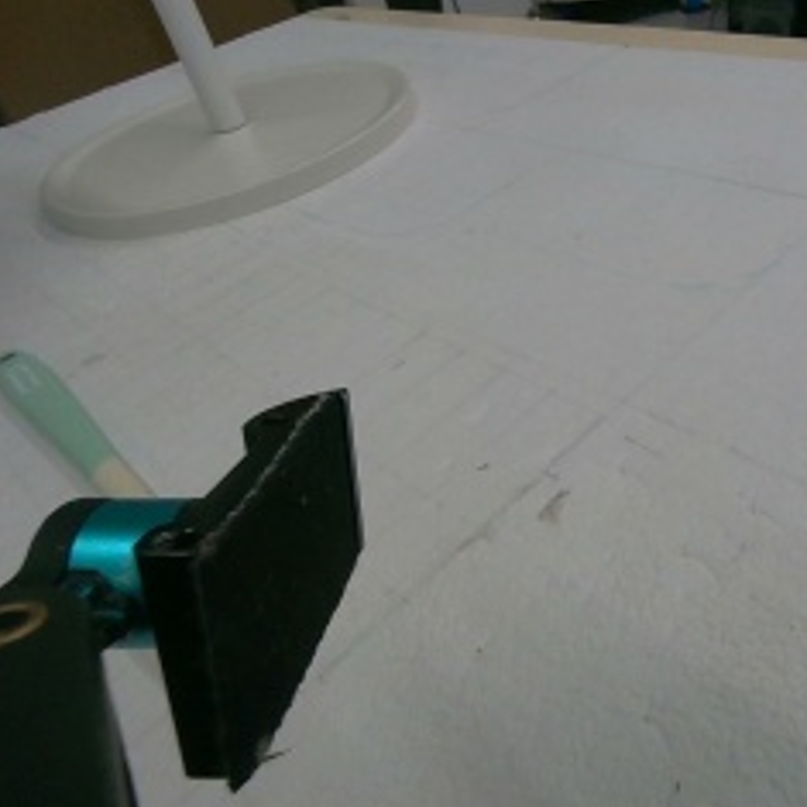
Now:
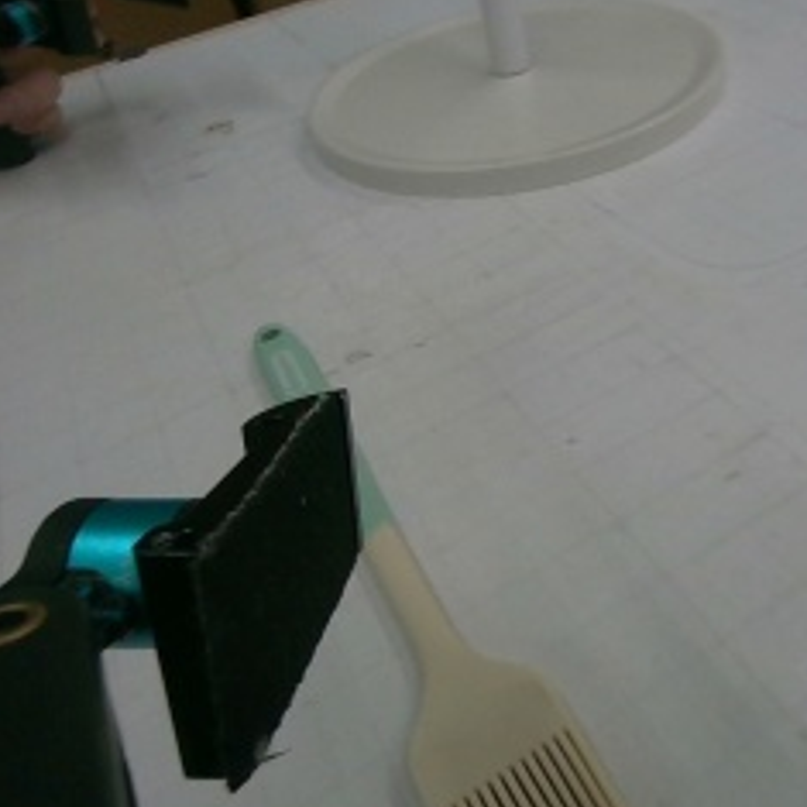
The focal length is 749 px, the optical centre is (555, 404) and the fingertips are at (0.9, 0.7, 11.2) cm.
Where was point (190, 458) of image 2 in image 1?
out of view
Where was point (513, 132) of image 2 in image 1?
[234, 169]
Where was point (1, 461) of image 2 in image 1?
out of view
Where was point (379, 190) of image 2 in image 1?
[113, 239]
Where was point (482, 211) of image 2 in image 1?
[206, 236]
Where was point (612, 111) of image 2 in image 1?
[315, 141]
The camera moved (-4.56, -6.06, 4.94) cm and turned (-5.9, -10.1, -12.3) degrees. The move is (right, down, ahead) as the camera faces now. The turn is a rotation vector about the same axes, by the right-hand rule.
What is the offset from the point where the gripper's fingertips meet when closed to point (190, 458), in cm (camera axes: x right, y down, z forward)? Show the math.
In image 1: out of view, so can't triangulate
Depth ≈ 22.0 cm
Right of the camera = (x − centre x) × depth / focal length = (190 − 555) × 22.0 / 749 = -10.7 cm
Down from the camera = (y − centre y) × depth / focal length = (458 − 404) × 22.0 / 749 = 1.6 cm
Offset = (right, down, depth) − fingertips = (-10.7, 1.6, 22.0) − (0.9, 0.7, 11.2) = (-11.6, 0.9, 10.8) cm
Between the fingers? no
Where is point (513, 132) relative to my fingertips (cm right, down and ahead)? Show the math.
In image 1: (234, 169)
Lens distortion: small
With the camera's turn undone = (234, 169) rotated by (5.9, 10.1, 12.3) degrees = (434, 47)
Disparity in y = 47 − 132 = -85 px
Pixels from centre = 47 − 404 = -357 px
Depth = (focal length × move down − pixels from centre × move ahead) / disparity = (749 × (-6.06) − (-357) × 4.94) / (-85) = (-4538.94 − (-1763.58)) / (-85) = -2775.36 / (-85) = 32.7 cm
Right of the camera = (x − centre x) × depth / focal length = (513 − 555) × 32.7 / 749 = -1.8 cm
Down from the camera = (y − centre y) × depth / focal length = (132 − 404) × 32.7 / 749 = -11.9 cm
Offset = (right, down, depth) − fingertips = (-1.8, -11.9, 32.7) − (0.9, 0.7, 11.2) = (-2.7, -12.6, 21.5) cm
Between the fingers? no
